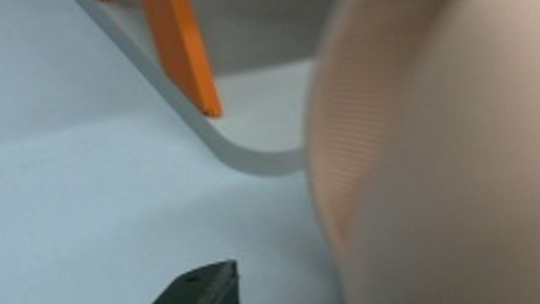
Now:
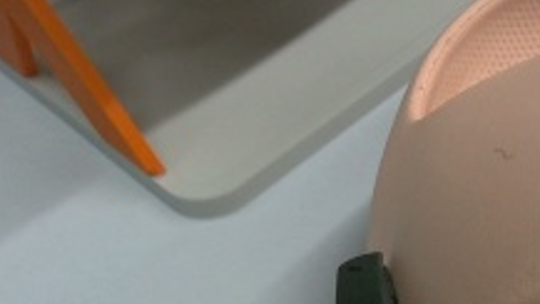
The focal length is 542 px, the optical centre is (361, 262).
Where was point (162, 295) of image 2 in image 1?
[186, 231]
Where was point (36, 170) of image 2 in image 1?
[81, 84]
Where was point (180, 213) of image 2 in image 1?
[221, 160]
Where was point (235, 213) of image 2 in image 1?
[278, 176]
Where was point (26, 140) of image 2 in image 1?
[78, 56]
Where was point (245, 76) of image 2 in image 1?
[315, 60]
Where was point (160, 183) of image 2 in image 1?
[214, 125]
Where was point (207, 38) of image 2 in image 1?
[284, 19]
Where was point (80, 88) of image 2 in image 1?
[163, 8]
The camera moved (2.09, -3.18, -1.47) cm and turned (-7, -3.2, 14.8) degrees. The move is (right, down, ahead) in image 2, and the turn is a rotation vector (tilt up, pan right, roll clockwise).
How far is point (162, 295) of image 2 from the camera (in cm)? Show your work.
In image 1: (186, 231)
Lens distortion: small
With the camera's turn undone = (186, 231) rotated by (7, 3.2, -14.8) degrees = (207, 207)
Disparity in y = 207 − 295 = -88 px
Pixels from centre = 207 − 262 = -55 px
Depth = (focal length × move down − pixels from centre × move ahead) / disparity = (542 × (-3.18) − (-55) × (-1.47)) / (-88) = (-1723.56 − 80.85) / (-88) = -1804.41 / (-88) = 20.5 cm
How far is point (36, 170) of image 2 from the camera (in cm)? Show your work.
In image 1: (81, 84)
Lens distortion: small
With the camera's turn undone = (81, 84) rotated by (7, 3.2, -14.8) degrees = (63, 91)
Disparity in y = 91 − 170 = -79 px
Pixels from centre = 91 − 262 = -171 px
Depth = (focal length × move down − pixels from centre × move ahead) / disparity = (542 × (-3.18) − (-171) × (-1.47)) / (-79) = (-1723.56 − 251.37) / (-79) = -1974.93 / (-79) = 25.0 cm
